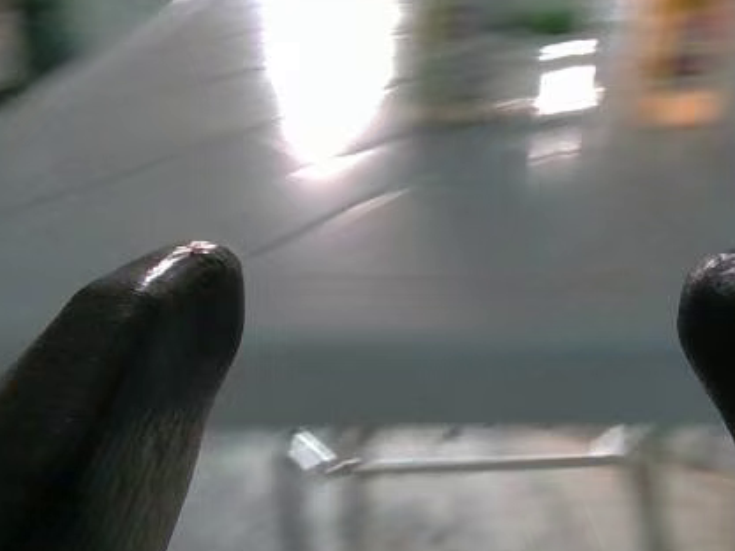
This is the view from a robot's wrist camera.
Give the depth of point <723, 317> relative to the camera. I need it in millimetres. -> Approximately 89 millimetres
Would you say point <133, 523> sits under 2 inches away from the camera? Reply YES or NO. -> NO
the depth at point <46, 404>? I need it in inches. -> Approximately 2.5 inches
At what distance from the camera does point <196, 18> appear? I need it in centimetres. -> Approximately 81.1 centimetres
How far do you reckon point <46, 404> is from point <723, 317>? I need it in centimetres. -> Approximately 7.7 centimetres
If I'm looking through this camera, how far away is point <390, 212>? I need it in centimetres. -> Approximately 33.2 centimetres
